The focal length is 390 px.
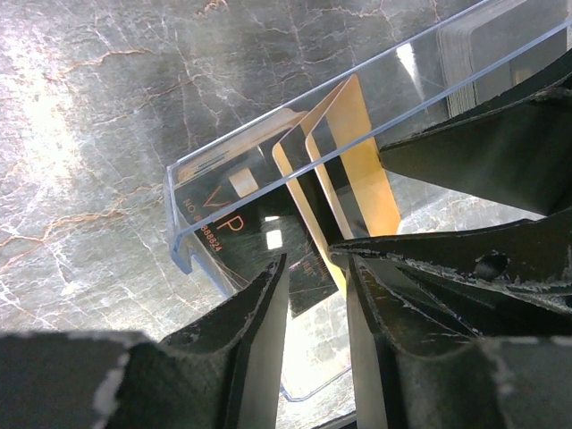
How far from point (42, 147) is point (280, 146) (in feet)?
0.280

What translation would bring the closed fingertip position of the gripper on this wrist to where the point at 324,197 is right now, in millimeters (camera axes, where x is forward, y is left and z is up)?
(12, -4, 26)

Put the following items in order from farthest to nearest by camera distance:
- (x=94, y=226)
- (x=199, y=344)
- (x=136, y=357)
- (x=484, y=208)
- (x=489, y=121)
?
(x=484, y=208) → (x=94, y=226) → (x=489, y=121) → (x=199, y=344) → (x=136, y=357)

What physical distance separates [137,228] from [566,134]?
0.169 metres

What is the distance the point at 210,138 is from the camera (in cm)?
16.4

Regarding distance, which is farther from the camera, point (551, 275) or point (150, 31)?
point (150, 31)

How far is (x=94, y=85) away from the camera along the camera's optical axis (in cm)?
14.3

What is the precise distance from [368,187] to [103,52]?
116mm

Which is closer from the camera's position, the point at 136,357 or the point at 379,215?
the point at 136,357

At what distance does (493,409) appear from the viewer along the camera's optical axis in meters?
0.029

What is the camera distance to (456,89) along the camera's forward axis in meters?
0.185

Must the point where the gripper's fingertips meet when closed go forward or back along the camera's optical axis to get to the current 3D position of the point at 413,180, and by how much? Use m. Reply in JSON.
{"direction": "forward", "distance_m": 0.060}

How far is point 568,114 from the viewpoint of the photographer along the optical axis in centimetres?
11.9

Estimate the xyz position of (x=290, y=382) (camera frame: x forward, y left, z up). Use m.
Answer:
(0.245, -0.003, -0.106)

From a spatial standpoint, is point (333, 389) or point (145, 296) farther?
point (333, 389)

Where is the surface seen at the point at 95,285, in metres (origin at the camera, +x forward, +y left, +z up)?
(0.176, 0.083, -0.031)

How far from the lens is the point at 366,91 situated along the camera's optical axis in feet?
0.565

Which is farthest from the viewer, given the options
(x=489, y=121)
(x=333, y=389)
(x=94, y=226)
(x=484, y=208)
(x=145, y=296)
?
(x=333, y=389)

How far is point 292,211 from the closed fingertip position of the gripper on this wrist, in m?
0.024

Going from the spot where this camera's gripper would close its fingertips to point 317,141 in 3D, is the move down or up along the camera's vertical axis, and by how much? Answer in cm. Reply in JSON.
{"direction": "up", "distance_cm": 4.7}

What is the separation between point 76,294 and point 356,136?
0.138 m

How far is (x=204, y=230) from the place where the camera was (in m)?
0.156

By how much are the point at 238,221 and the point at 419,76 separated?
0.357 feet

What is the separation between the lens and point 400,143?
16.9 centimetres

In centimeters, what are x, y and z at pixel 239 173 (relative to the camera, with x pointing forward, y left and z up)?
(14.6, 1.7, 1.5)

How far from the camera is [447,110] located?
0.194 meters
